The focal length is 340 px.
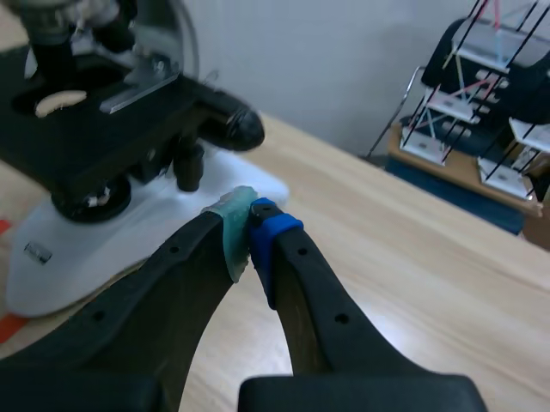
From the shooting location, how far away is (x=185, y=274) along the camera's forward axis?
8.6 cm

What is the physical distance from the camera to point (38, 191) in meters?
0.388

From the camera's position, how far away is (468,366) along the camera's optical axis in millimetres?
360

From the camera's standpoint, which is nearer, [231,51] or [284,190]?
[284,190]

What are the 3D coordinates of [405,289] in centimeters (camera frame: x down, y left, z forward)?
(10.5, -15.3, 41.1)

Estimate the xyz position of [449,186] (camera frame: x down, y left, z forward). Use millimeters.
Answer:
(-60, -577, 1139)

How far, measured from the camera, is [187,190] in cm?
33.2

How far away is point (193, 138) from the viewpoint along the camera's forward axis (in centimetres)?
29.1

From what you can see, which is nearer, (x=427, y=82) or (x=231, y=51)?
(x=427, y=82)

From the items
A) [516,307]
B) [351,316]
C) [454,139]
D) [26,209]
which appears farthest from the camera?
[454,139]

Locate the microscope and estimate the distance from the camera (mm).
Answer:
(78, 240), 286 mm

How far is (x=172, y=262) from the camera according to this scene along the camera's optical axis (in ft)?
0.272

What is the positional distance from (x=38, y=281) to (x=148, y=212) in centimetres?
10.4

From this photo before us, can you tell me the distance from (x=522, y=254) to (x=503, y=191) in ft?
2.253

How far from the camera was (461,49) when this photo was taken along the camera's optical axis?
990mm

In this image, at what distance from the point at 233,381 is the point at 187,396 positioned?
0.041 metres

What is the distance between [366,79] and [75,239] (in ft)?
4.222

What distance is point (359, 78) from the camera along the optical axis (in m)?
1.337
